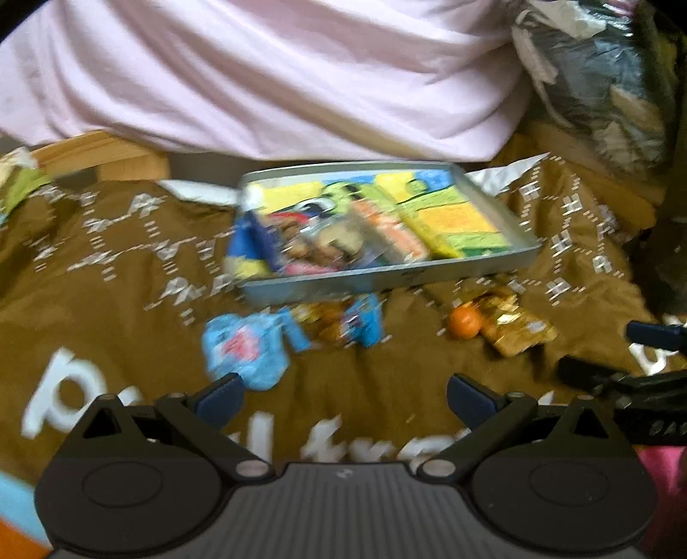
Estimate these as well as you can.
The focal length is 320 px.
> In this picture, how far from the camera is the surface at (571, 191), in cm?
About 36.7 cm.
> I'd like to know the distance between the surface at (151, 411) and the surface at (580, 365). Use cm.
About 25.8 cm.
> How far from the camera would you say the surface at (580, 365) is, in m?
About 0.187 m.
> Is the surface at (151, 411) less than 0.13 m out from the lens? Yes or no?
Yes.
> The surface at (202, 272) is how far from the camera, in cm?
About 30.7 cm.
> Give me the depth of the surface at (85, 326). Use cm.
About 18.0 cm.
